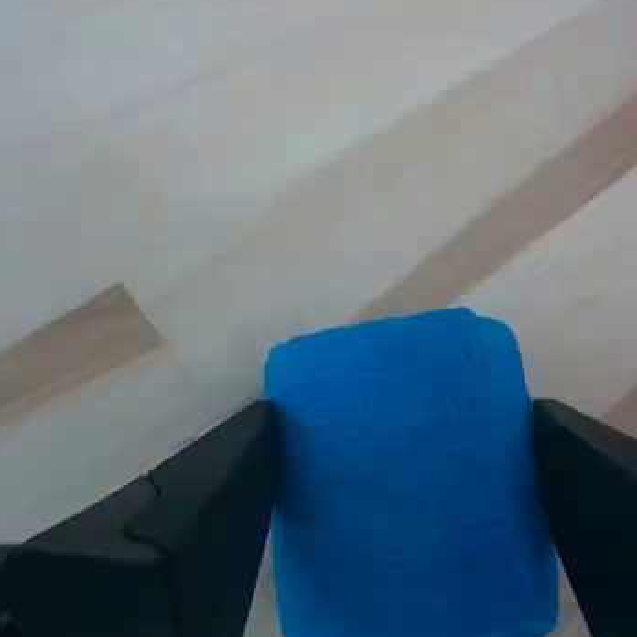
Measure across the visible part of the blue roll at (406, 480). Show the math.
True span ≈ 4.2 cm
Opposite edges: (281, 486), (535, 475)
Apparent span = √((535 - 281)² + (486 - 475)²) = 254 px
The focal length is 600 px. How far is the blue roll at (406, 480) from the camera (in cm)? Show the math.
Depth = focal length × true span / apparent span = 600 × 4.2 / 254 = 9.9 cm
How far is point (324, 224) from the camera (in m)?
0.127
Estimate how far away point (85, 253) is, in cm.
11.5
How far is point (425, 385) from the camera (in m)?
0.097
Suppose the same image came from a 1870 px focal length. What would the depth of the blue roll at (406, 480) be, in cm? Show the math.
Depth = focal length × true span / apparent span = 1870 × 4.2 / 254 = 30.9 cm
